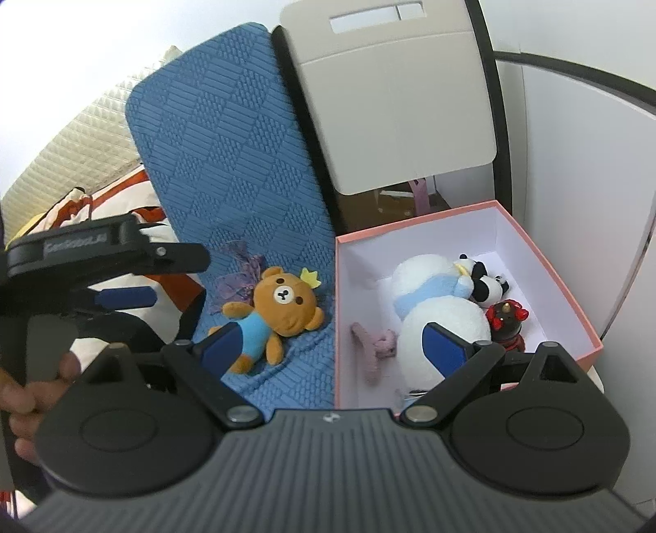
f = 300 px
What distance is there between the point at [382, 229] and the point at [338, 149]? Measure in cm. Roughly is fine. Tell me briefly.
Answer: Roughly 16 centimeters.
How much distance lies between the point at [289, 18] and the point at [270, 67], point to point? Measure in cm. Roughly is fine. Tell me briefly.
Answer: roughly 9 centimeters
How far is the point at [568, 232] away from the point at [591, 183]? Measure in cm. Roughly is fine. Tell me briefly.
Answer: The distance is about 13 centimeters.
